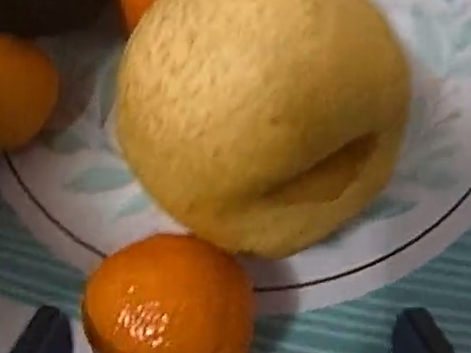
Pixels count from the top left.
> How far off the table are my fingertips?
0.017 meters
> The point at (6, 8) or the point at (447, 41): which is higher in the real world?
The point at (6, 8)
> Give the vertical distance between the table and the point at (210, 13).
0.072 meters
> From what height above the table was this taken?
0.151 meters
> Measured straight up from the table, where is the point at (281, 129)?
0.065 meters
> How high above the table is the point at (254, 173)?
0.058 meters
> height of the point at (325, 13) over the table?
0.071 meters
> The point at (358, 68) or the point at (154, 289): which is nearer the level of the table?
The point at (154, 289)
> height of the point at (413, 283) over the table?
0.000 meters
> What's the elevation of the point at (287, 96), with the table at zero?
0.069 meters
